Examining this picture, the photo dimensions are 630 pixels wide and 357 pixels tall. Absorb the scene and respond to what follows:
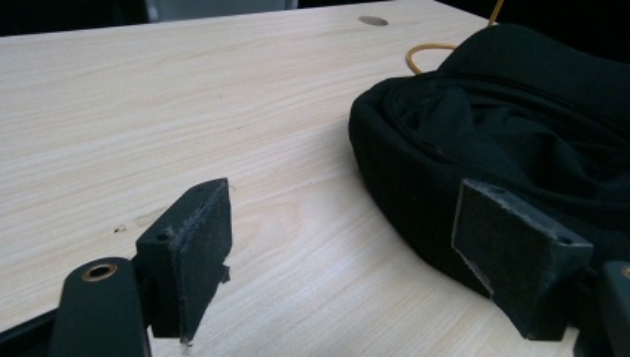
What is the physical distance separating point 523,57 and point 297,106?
203mm

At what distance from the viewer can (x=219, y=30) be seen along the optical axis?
16.32 inches

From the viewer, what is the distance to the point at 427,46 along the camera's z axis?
1.507 ft

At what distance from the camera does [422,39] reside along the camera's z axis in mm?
491

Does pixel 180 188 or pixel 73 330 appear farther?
pixel 180 188

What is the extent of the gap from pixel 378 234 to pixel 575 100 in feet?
0.693

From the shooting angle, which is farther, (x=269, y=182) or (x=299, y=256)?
(x=269, y=182)

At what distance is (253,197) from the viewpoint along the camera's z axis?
21.3cm

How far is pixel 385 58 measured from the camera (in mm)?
416

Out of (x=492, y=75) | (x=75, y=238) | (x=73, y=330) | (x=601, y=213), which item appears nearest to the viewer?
(x=73, y=330)

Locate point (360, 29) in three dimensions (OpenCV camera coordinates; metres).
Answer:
(0.068, -0.227, 0.488)

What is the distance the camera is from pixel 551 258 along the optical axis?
66 millimetres

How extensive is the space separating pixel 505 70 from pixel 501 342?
22.4 centimetres

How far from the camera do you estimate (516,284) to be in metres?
0.075

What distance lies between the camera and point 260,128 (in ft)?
0.885

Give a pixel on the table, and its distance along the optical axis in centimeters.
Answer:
(225, 89), 30.8 centimeters

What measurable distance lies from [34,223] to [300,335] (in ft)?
0.526

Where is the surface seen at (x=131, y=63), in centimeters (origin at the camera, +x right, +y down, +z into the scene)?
(-18.7, -11.7, 32.5)
